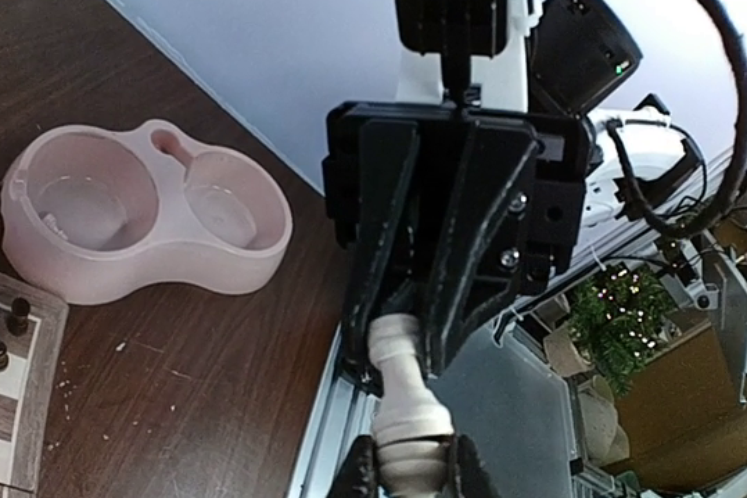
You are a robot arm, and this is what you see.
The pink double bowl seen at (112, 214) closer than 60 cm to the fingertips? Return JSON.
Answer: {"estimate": true}
